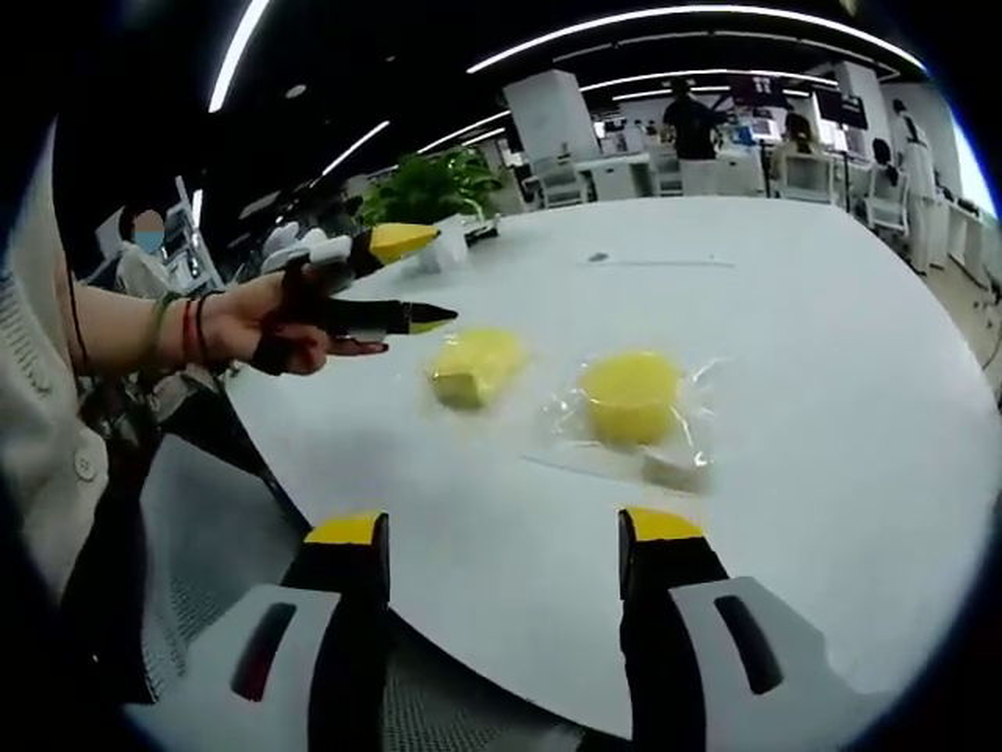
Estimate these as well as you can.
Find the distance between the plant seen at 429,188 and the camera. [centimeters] 71.4 cm
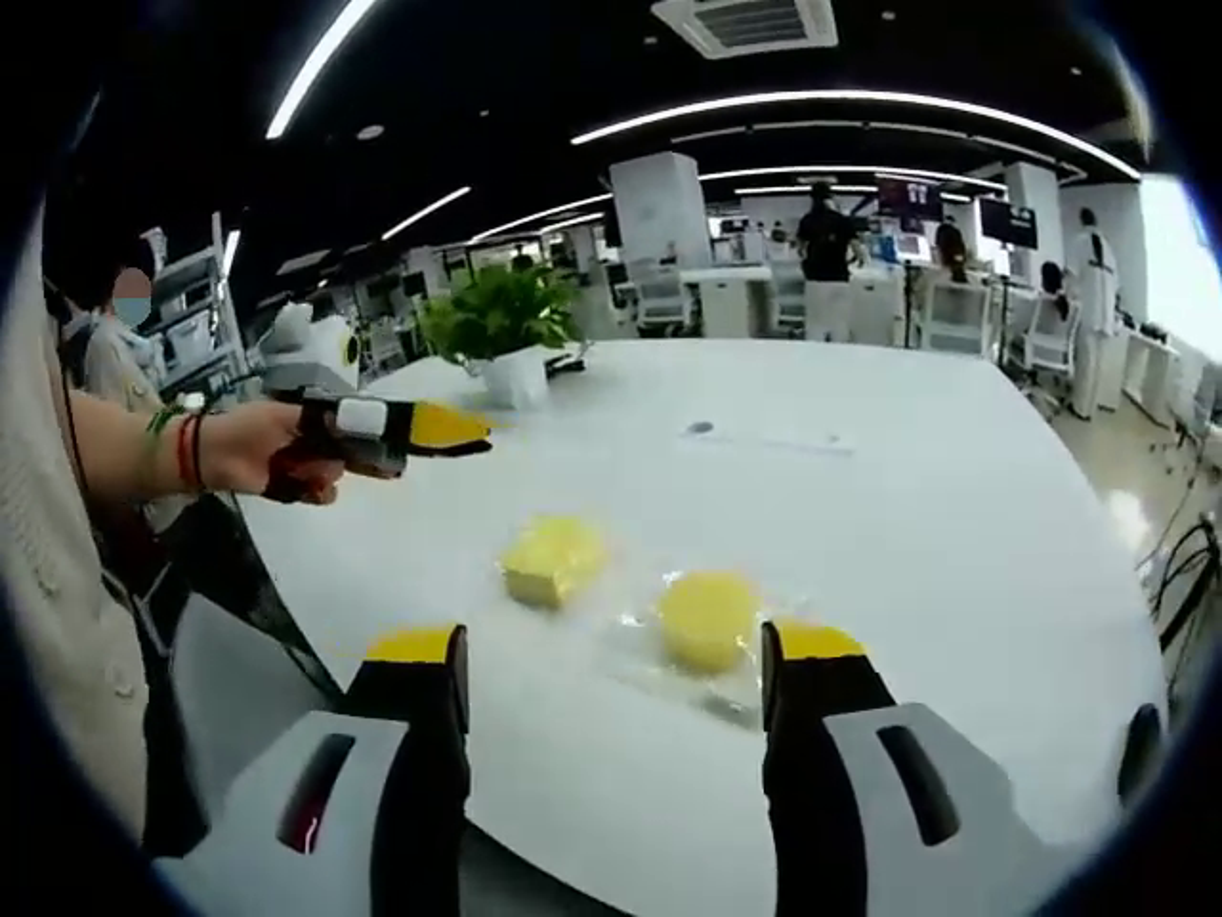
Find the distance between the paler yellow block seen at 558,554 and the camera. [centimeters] 37.4 cm
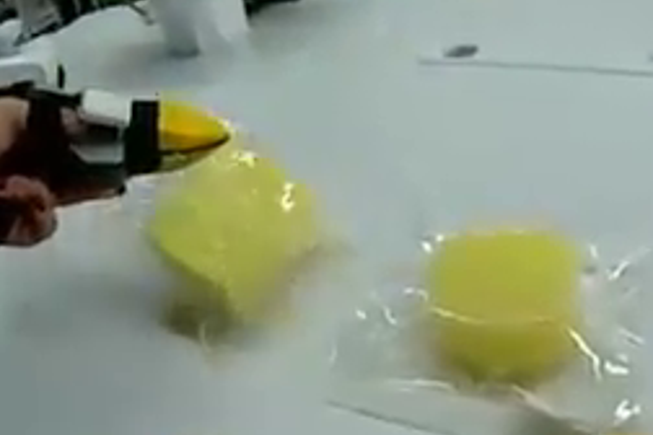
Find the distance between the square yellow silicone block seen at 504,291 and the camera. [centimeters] 25.2 cm
